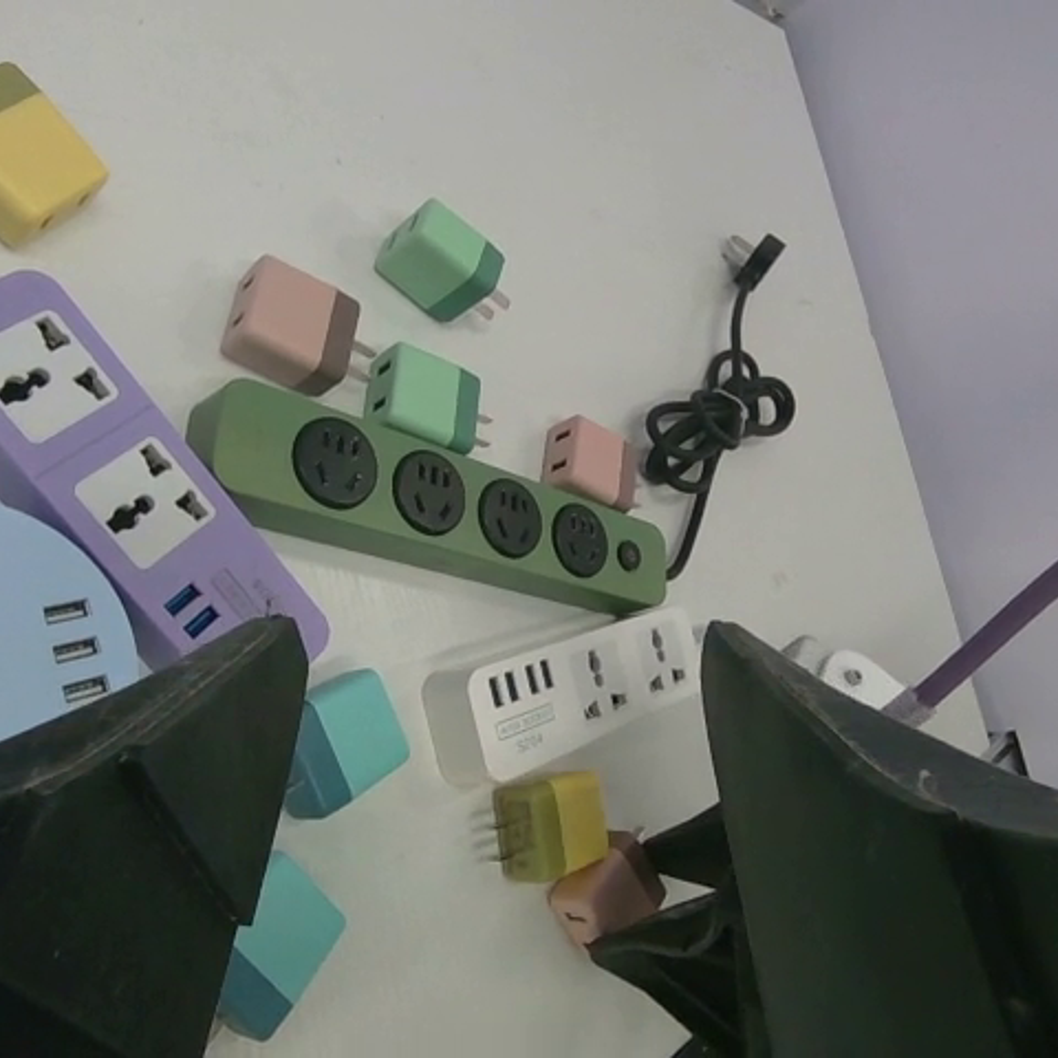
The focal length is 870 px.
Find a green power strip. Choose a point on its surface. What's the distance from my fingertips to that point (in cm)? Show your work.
Where the fingertips would meet: pixel (499, 631), depth ~ 15.0 cm
Green power strip: pixel (311, 472), depth ~ 32.5 cm
Forward = object depth - fingertip depth = 32.5 - 15.0 = 17.5 cm
Right of the fingertips ~ -7.6 cm
Down from the fingertips ~ -4.1 cm
Straight-line distance = sqrt(forward**2 + right**2 + down**2) = sqrt(17.5**2 + (-7.6)**2 + (-4.1)**2) = 19.5 cm
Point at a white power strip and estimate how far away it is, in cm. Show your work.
Location: (508, 715)
Edges: (550, 645), (580, 746)
Apparent span = sqrt((580 - 550)**2 + (746 - 645)**2) = 105 px
Real span ~ 4.7 cm
Depth = focal length * real span / apparent span = 870 * 4.7 / 105 = 38.9 cm
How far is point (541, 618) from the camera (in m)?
0.430
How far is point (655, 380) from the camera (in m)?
0.542
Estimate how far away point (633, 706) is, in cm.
41.8
